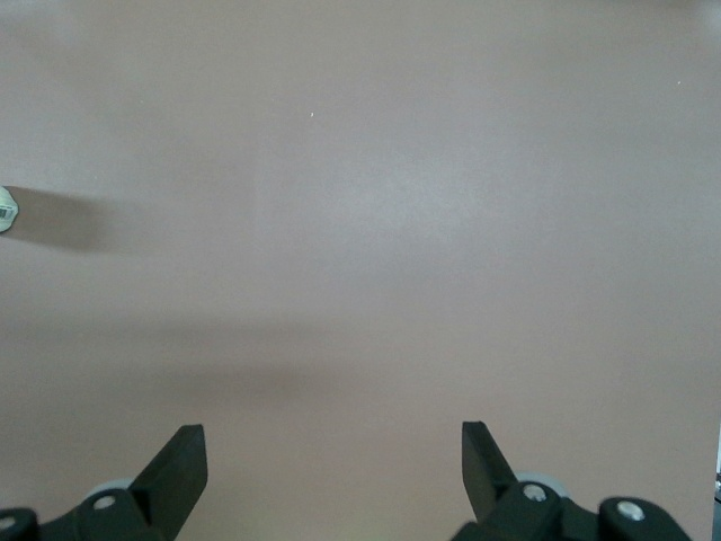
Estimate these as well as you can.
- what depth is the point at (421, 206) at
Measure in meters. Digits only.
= 0.666
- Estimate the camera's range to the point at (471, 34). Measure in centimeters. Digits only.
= 65.4
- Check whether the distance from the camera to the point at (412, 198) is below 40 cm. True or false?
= False
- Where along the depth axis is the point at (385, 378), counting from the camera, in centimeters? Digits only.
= 67.7
